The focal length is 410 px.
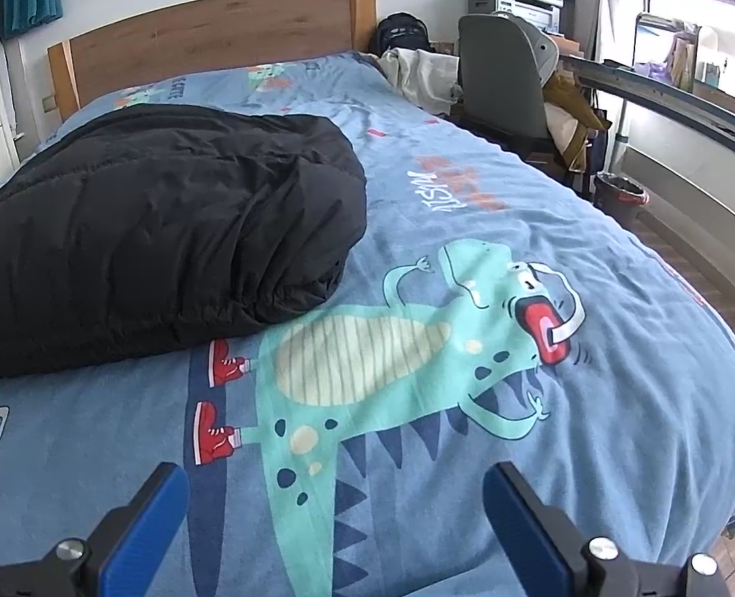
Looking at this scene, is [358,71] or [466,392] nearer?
[466,392]

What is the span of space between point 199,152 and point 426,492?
1.123 feet

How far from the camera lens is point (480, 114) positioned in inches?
55.47

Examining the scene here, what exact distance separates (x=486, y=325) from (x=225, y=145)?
296 mm

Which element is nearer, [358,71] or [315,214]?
[315,214]

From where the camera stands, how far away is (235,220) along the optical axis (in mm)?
273

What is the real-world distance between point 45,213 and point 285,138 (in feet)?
0.804

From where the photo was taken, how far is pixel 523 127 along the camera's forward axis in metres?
1.266

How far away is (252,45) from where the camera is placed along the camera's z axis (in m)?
1.539

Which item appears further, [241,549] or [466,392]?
[466,392]

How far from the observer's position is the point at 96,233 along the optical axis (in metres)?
0.243

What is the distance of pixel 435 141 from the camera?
0.769 m

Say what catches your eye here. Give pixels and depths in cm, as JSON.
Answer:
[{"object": "bin", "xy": [622, 192], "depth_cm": 136.9}, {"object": "jacket", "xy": [131, 239], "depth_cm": 24.8}, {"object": "grey chair", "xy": [499, 80], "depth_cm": 125.0}]

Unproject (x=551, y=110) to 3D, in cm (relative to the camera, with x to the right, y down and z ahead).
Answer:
(64.7, -67.7, 120.7)

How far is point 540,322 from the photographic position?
32.6cm

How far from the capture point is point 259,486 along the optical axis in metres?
0.211

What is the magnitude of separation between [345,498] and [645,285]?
39.9cm

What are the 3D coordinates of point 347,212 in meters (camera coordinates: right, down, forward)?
(-0.015, -0.067, 0.308)
